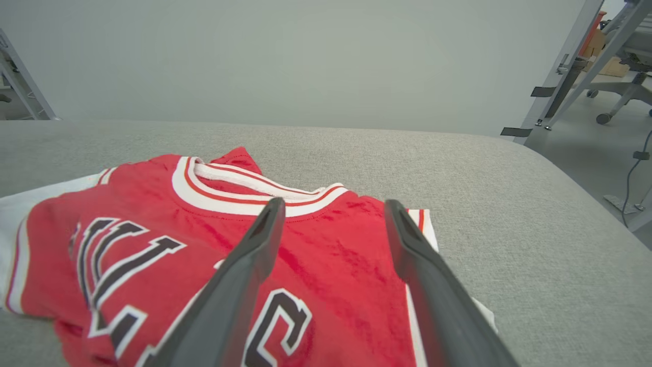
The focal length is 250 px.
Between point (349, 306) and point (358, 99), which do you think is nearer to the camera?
point (349, 306)

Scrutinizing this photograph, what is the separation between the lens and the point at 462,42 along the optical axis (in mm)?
447

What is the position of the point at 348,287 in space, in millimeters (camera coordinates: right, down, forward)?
(14, 65, 152)

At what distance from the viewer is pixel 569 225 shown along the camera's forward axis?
0.228 m

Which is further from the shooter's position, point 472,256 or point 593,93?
point 593,93

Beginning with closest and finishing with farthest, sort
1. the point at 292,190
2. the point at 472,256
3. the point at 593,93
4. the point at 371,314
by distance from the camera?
the point at 371,314 → the point at 472,256 → the point at 292,190 → the point at 593,93

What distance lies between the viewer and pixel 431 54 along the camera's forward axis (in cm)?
46.6

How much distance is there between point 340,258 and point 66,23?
74.2cm

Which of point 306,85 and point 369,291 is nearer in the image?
point 369,291

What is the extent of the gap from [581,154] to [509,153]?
47.23 inches

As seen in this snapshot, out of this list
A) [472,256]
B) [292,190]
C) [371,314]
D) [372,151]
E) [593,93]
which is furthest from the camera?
[593,93]

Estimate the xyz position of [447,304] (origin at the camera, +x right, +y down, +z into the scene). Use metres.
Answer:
(0.031, 0.031, 0.061)

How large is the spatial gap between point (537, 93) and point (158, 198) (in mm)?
662

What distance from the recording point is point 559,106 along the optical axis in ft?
4.392

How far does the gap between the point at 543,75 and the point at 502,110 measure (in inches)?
3.58

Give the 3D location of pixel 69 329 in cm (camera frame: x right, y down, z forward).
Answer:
(-14.5, 8.3, 13.2)

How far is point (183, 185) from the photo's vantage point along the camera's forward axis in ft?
0.662

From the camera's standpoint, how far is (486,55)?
1.500ft

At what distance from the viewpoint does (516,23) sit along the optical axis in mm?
418

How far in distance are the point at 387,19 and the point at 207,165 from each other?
0.408 m

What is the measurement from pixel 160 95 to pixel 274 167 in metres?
0.486

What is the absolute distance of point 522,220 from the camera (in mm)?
226

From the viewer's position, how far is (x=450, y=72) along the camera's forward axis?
0.483 m
